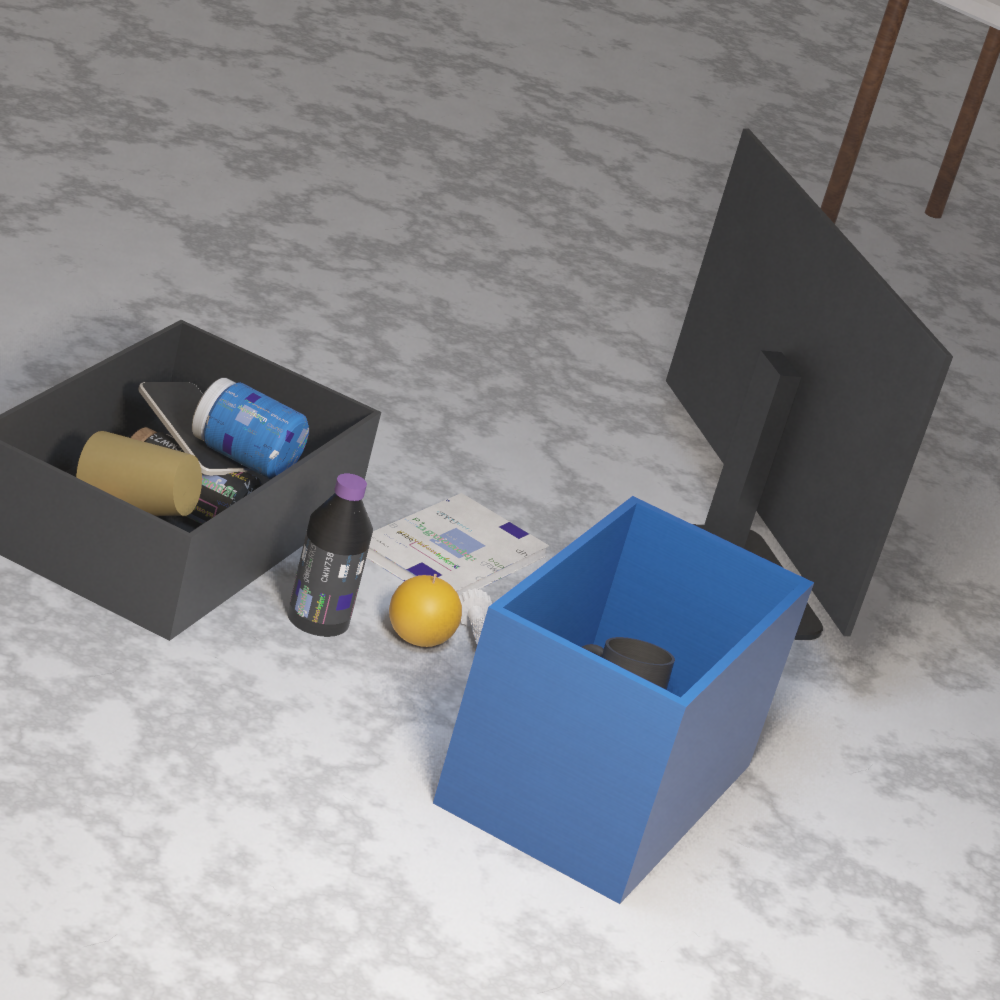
In this picture, how far from the camera is the bottle located at x=332, y=561?
A. 2.50m
B. 1.25m
-> A. 2.50m
What's the z-distance of the bolt located at x=474, y=610 from the camera?
A. 1.20m
B. 2.61m
C. 0.55m
-> B. 2.61m
depth from camera for the book located at x=455, y=545
A. 2.73m
B. 5.65m
-> A. 2.73m
What is the depth value of the monitor located at x=803, y=385?
A. 10.65m
B. 2.68m
C. 1.34m
D. 5.34m
-> B. 2.68m
Between pixel x=132, y=414 and pixel x=597, y=665, which is at greater depth?
A. pixel x=132, y=414
B. pixel x=597, y=665
-> A. pixel x=132, y=414
Depth estimate for pixel x=7, y=362, please.
A. 2.88m
B. 1.97m
C. 4.20m
-> A. 2.88m
